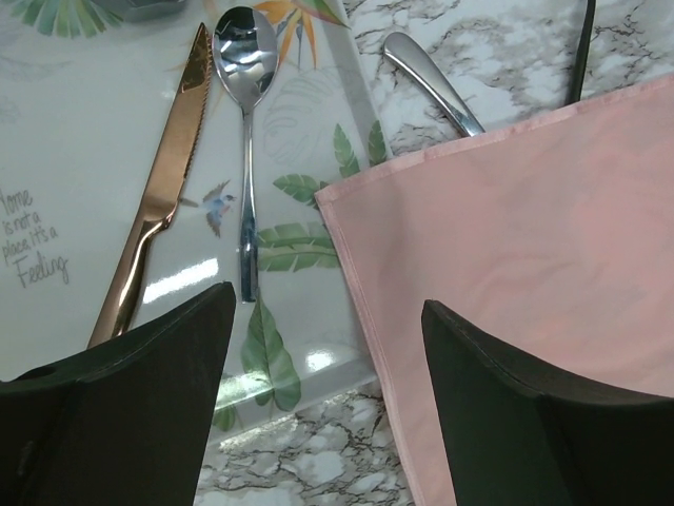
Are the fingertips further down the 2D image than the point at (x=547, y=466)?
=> No.
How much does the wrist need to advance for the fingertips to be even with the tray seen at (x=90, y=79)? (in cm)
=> 14.5 centimeters along the approach axis.
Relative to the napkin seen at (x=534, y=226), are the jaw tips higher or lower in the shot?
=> The jaw tips are lower in the shot.
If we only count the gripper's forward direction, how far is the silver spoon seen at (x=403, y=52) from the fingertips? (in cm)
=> 18.3 centimeters from the fingertips.
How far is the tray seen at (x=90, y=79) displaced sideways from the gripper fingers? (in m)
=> It comes to 0.135 meters left.
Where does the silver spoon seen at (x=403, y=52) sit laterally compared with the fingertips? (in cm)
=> Around 4.7 centimeters right.
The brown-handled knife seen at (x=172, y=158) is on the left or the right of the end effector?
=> Left!
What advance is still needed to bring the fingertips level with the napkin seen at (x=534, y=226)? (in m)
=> Estimated 0.115 meters.
